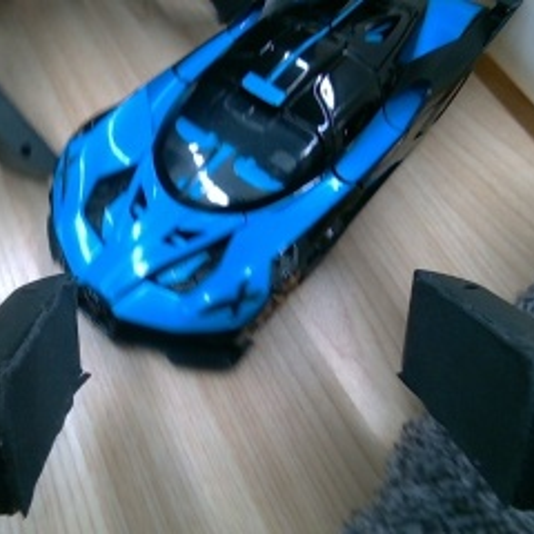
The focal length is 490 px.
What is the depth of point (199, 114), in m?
0.124
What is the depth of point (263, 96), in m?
0.123
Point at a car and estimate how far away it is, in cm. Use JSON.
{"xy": [219, 179], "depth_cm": 11.8}
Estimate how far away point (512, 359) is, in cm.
6.4
